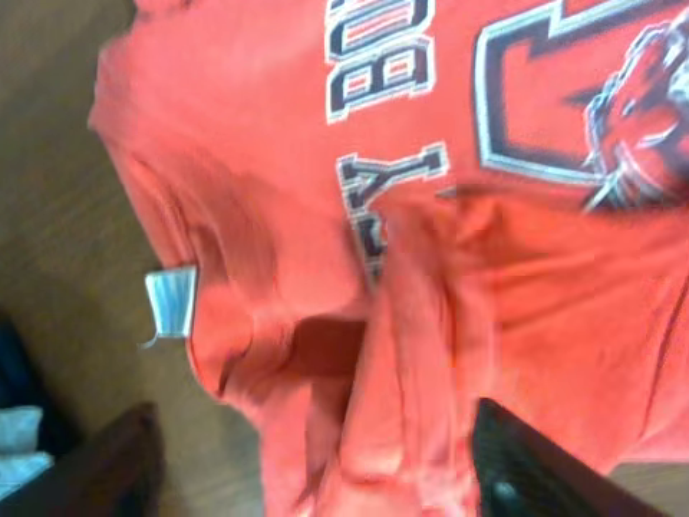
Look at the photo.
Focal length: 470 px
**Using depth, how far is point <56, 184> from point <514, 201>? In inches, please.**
about 9.6 inches

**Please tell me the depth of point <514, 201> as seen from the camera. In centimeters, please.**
about 18.1 centimeters

